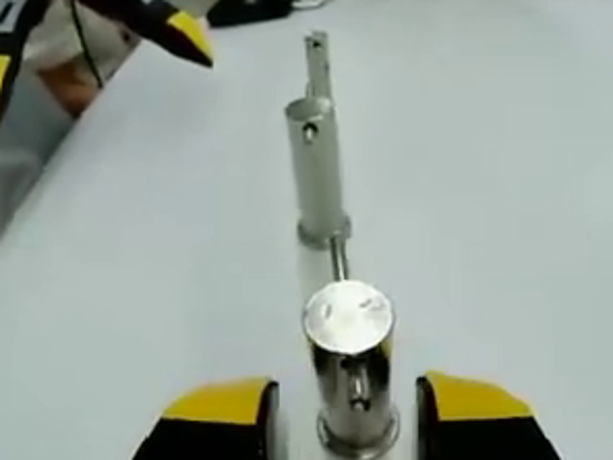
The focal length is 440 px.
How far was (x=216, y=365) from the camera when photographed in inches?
6.16

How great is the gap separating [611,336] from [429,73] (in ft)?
0.828

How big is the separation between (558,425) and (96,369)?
0.172m

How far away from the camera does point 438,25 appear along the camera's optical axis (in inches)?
16.39

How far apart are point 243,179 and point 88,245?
9.5 centimetres

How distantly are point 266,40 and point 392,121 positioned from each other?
22.8 cm

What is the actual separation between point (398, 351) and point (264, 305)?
2.23 inches

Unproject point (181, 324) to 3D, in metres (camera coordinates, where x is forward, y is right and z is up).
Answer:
(0.172, -0.051, -0.039)

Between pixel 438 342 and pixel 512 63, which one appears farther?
pixel 512 63

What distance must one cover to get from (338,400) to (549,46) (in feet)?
1.340

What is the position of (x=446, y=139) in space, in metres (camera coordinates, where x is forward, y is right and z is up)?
(0.249, 0.084, 0.053)

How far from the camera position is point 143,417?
0.142 metres

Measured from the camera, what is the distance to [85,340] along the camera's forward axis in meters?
0.169

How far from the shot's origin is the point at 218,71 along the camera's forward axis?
0.380m

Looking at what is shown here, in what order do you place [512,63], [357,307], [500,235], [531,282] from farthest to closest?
1. [512,63]
2. [500,235]
3. [531,282]
4. [357,307]

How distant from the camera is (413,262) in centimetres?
18.2

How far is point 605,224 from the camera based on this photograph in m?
0.178

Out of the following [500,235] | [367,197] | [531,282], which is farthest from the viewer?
[367,197]

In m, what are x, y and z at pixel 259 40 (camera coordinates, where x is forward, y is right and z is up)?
(0.439, -0.052, 0.203)

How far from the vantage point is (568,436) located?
0.114 m

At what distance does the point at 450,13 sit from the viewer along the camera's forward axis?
45.4 centimetres

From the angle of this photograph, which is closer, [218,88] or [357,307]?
[357,307]

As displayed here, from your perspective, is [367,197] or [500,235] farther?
[367,197]
